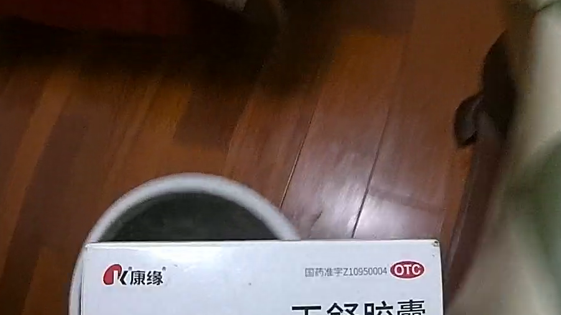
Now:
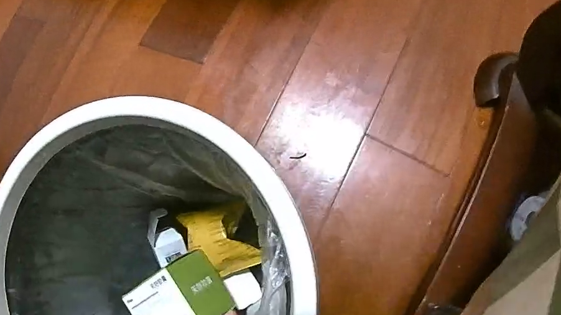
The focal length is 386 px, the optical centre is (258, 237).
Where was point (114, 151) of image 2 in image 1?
[168, 220]
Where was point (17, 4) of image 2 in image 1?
[59, 106]
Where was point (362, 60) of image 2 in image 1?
[357, 128]
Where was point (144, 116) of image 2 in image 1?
[190, 189]
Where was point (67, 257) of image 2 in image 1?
hidden
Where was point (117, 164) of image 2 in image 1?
[172, 230]
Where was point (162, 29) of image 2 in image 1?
[190, 124]
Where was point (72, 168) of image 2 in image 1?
[141, 232]
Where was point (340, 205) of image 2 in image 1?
hidden
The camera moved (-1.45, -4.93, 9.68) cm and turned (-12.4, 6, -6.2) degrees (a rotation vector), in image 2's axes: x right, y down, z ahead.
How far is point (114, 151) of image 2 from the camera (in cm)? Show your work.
Match in image 1: (168, 220)
Lens distortion: too large to triangulate
Depth ~ 27.1 cm
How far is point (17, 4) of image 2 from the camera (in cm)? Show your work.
Match in image 1: (59, 106)
Lens distortion: too large to triangulate
Depth ~ 57.7 cm
